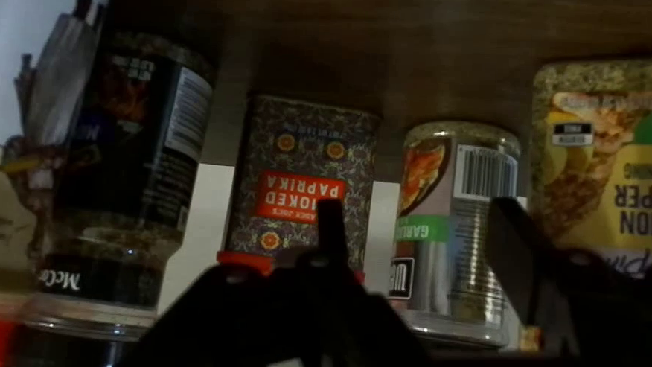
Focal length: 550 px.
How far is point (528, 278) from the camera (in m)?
0.137
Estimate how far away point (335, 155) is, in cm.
24.6
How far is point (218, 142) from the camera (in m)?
0.335
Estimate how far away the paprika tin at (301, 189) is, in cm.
24.3
